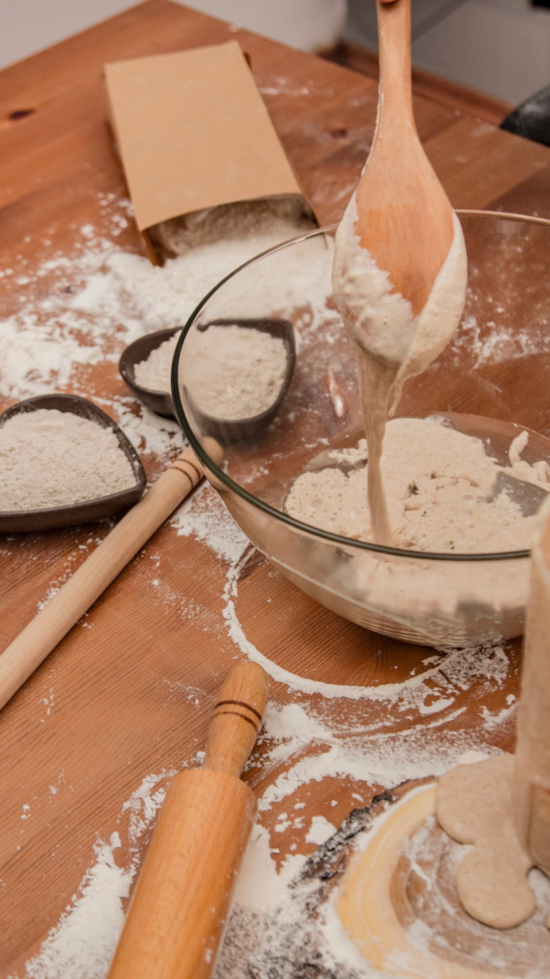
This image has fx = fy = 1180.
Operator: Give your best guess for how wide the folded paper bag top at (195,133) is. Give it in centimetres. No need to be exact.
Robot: 13 cm.
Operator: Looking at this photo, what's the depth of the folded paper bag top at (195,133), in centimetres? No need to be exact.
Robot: 84 cm.
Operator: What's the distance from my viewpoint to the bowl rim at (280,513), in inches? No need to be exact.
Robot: 19 in.
